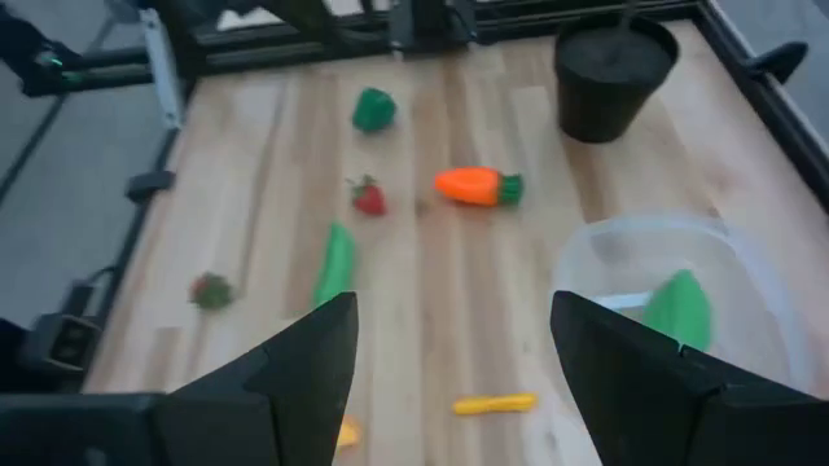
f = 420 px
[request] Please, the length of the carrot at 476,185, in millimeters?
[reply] Around 91 mm
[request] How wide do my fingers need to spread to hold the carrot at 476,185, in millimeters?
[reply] Around 38 mm
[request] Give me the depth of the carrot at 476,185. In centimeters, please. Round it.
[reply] Around 43 cm
